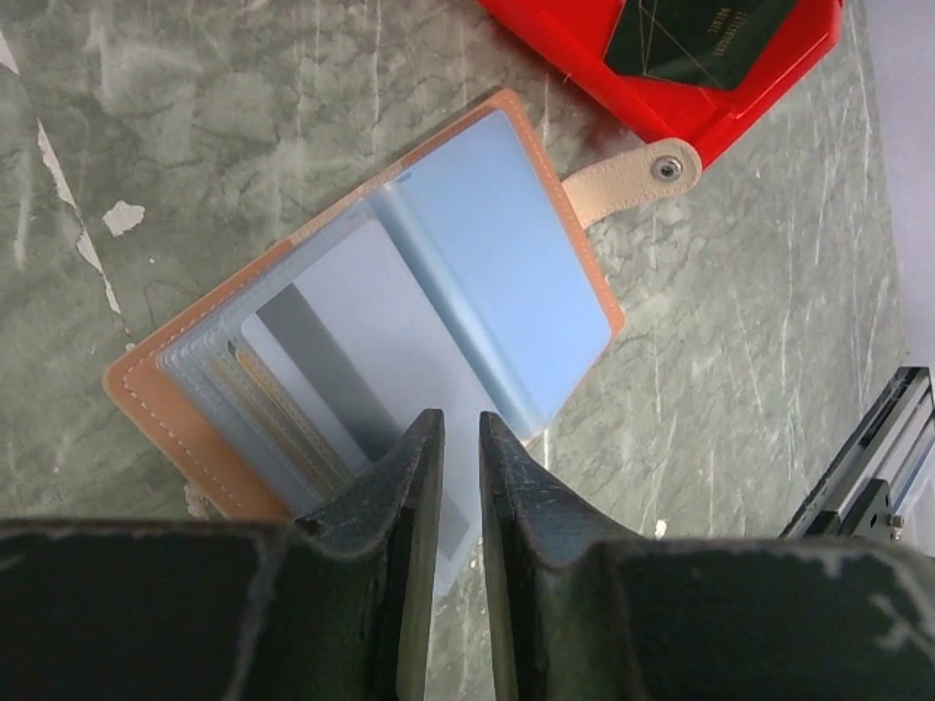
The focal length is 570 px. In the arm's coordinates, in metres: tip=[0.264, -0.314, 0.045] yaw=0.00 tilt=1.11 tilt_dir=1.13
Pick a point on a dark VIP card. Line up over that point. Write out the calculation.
Dark VIP card: at (693, 43)
Where the gripper would land: (398, 422)
Offset right in the picture: about 0.079 m
Offset up in the picture: about 0.127 m
Picture right, in the arm's axes = (cos(yaw), sin(yaw)) = (cos(0.00), sin(0.00)) = (1.000, 0.000)
Picture up, in the arm's axes = (-sin(yaw), cos(yaw)) = (0.000, 1.000)
Move = offset right * picture right + offset up * picture up = 0.079 * (1.000, 0.000) + 0.127 * (0.000, 1.000) = (0.079, 0.127) m
Goal = tip + move = (0.264, -0.314) + (0.079, 0.127) = (0.343, -0.187) m
Distance to move = sqrt(0.079^2 + 0.127^2) = 0.150 m
Lined up before the move (within 0.02 m)? 0.150 >= 0.02, so no
